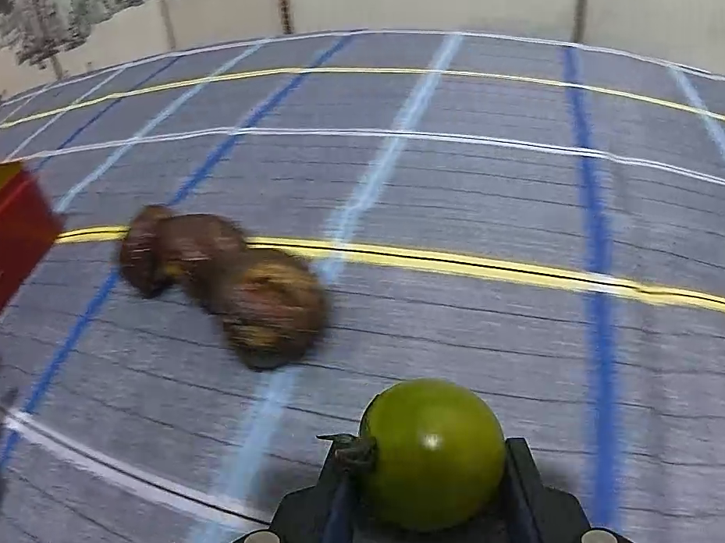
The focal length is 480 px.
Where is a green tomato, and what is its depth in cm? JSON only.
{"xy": [437, 469], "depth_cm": 9.7}
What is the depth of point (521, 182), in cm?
22.0
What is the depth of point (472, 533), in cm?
11.8
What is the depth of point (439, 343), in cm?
15.9
